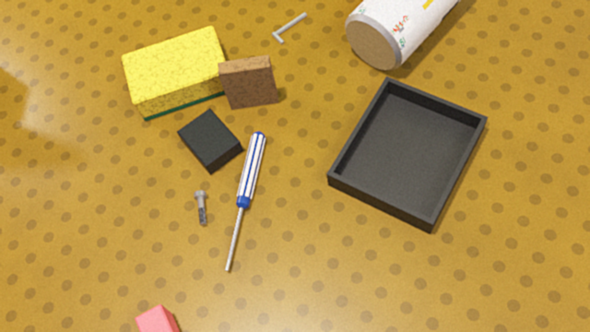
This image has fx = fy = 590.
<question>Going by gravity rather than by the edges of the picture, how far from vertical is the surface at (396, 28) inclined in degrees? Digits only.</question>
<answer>53</answer>
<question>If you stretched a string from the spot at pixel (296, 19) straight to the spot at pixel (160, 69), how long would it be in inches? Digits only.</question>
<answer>5.9</answer>
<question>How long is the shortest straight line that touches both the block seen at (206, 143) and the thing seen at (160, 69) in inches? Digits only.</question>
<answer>0.9</answer>
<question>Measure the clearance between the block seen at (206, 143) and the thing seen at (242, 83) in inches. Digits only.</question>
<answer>0.7</answer>
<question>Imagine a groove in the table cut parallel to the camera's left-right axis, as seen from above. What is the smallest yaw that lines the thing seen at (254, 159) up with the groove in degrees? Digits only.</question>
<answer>80</answer>
